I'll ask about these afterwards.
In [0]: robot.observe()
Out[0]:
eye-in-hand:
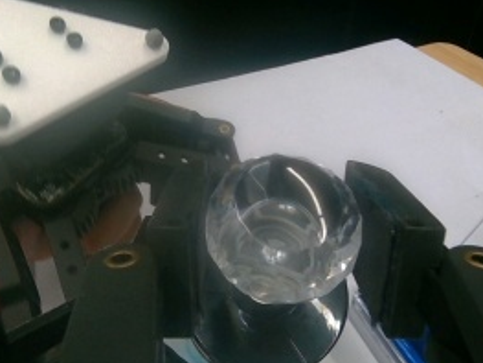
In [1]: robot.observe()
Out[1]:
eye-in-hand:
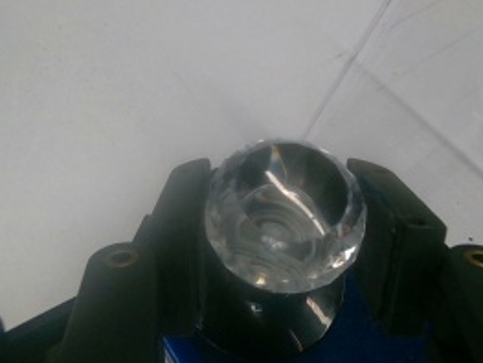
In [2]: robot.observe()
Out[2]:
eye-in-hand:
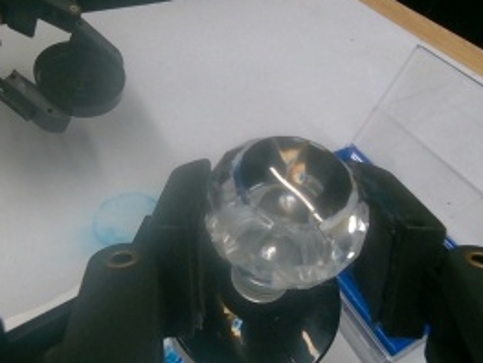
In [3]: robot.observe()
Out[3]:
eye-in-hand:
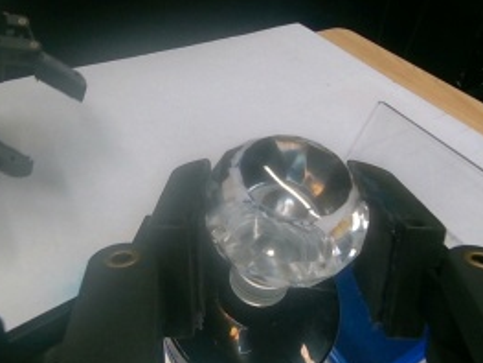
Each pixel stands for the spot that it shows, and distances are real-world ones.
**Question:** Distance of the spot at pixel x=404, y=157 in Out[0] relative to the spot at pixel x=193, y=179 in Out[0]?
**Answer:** Close to 0.322 m.

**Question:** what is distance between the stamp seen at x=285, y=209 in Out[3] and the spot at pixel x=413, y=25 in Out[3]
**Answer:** Close to 1.499 m.

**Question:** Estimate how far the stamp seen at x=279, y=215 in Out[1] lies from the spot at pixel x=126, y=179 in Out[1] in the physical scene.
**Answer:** About 0.103 m, straight-line.

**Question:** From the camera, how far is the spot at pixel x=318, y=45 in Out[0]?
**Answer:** Looks like 1.353 m.

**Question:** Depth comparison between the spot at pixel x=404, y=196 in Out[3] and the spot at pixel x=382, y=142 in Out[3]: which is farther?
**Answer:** The more distant is the spot at pixel x=382, y=142 in Out[3].

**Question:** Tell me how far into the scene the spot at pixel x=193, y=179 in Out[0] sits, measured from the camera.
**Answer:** Maybe 0.095 m.

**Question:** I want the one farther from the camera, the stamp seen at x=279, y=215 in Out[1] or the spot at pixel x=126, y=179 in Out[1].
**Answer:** The spot at pixel x=126, y=179 in Out[1] is deeper.

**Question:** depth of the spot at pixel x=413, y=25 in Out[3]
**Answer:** About 1.353 m.

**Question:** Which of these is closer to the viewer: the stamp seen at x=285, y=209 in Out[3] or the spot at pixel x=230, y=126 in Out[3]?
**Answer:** The nearer one is the stamp seen at x=285, y=209 in Out[3].

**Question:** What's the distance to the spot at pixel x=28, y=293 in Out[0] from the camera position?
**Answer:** The spot at pixel x=28, y=293 in Out[0] sits about 0.134 m away.

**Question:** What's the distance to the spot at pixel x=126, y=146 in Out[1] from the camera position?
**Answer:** I'd say 0.181 m.

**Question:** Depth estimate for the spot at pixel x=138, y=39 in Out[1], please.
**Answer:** About 0.216 m from the camera.

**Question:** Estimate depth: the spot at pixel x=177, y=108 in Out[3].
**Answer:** Roughly 0.425 m.

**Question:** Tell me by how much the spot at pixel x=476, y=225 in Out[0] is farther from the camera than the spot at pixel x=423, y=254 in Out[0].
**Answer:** The spot at pixel x=476, y=225 in Out[0] is 0.234 m farther back.

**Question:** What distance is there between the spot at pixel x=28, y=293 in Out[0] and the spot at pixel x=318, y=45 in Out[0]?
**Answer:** My estimate is 1.359 m.

